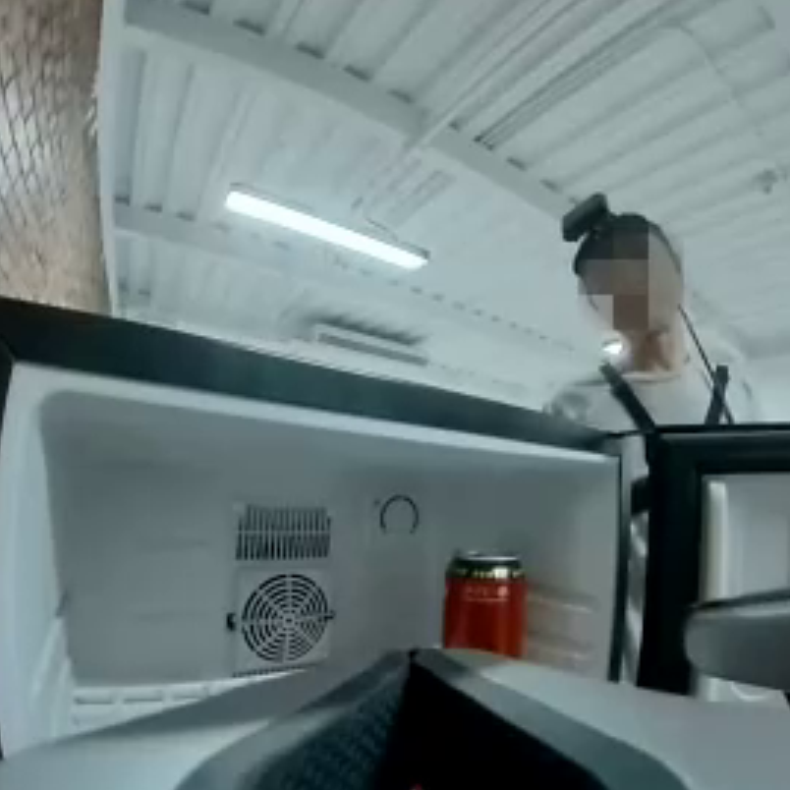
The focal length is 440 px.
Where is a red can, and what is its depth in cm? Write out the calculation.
Position in the image: (487, 596)
Edge pixels: (447, 600), (527, 607)
Size in the image = √((527 - 447)² + (607 - 600)²) = 80 px
Actual size ≈ 6.2 cm
Depth = focal length · actual size / size in the image = 440 · 6.2 / 80 = 34.1 cm
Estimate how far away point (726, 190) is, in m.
1.842
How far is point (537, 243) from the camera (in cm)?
252.5
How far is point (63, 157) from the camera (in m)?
1.022
